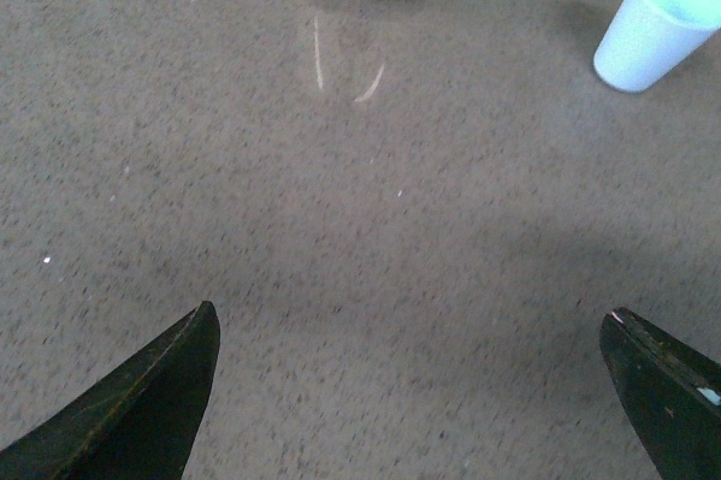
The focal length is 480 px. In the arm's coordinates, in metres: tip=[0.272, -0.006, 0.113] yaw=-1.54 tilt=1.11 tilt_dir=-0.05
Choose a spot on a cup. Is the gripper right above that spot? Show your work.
Cup: pixel (648, 21)
Going straight down, the gripper lands at: (314, 448)
Gap right in the image ≈ 0.228 m
Gap up in the image ≈ 0.297 m
Image right, in the arm's axes = (cos(yaw), sin(yaw)) = (cos(-1.54), sin(-1.54)) = (0.031, -1.000)
Image up, in the arm's axes = (-sin(yaw), cos(yaw)) = (1.000, 0.031)
Move = gap right × image right + gap up × image up = 0.228 × (0.031, -1.000) + 0.297 × (1.000, 0.031) = (0.304, -0.219) m
Goal = tip + move = (0.272, -0.006) + (0.304, -0.219) = (0.576, -0.225) m
Distance to move = √(0.304² + (-0.219)²) = 0.375 m
Lined up (within 0.02 m)? 0.375 ≥ 0.02, so no
